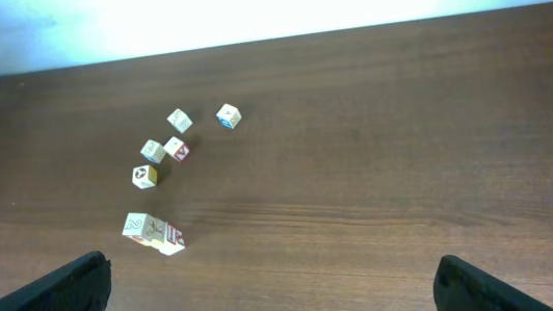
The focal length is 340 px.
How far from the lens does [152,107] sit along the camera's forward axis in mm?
717

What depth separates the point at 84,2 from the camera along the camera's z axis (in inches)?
27.05

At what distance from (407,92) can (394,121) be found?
0.223 ft

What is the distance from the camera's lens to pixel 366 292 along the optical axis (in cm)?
45.9

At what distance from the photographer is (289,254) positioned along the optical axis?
1.657ft

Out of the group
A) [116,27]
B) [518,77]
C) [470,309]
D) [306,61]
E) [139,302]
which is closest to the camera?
[470,309]

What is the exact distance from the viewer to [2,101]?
84.7 centimetres

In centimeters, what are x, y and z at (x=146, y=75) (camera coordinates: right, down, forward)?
(-30.4, -18.6, 77.3)

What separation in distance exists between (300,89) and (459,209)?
0.340 metres

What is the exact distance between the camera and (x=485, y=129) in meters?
0.535

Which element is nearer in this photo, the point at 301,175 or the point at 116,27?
the point at 301,175

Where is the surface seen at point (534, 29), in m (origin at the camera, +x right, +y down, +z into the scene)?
(0.467, -0.228, 0.607)

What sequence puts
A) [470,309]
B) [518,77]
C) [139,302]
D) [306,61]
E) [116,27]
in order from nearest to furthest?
1. [470,309]
2. [139,302]
3. [518,77]
4. [306,61]
5. [116,27]

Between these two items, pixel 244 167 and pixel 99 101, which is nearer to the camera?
pixel 244 167

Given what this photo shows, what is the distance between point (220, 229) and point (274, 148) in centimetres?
16.7

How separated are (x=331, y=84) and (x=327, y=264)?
13.07 inches

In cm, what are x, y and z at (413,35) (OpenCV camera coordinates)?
(26.9, -23.5, 66.0)

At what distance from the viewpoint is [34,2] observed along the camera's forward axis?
0.694 meters

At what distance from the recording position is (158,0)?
0.675 m

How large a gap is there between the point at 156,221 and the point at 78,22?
0.537m

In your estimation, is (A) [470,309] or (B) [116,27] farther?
(B) [116,27]

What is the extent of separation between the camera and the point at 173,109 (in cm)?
70.1

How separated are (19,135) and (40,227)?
0.276 metres
